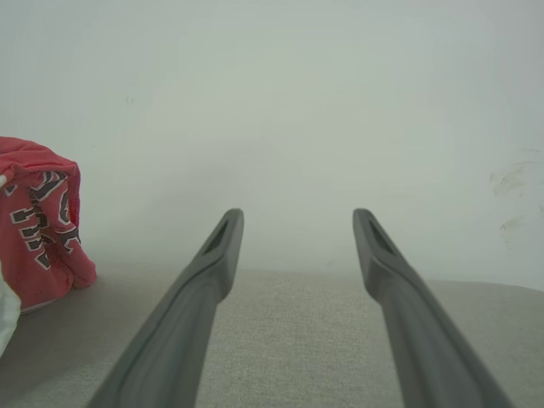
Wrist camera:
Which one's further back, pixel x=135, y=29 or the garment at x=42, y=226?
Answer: pixel x=135, y=29
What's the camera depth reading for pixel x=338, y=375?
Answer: roughly 24.1cm
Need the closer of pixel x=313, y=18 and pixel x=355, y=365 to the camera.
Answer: pixel x=355, y=365
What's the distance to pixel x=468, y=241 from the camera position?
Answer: roughly 51.7cm
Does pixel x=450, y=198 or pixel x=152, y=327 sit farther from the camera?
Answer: pixel x=450, y=198
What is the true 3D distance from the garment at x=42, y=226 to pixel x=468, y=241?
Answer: roughly 66.1cm
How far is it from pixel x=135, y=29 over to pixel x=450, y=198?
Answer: roughly 66.8cm
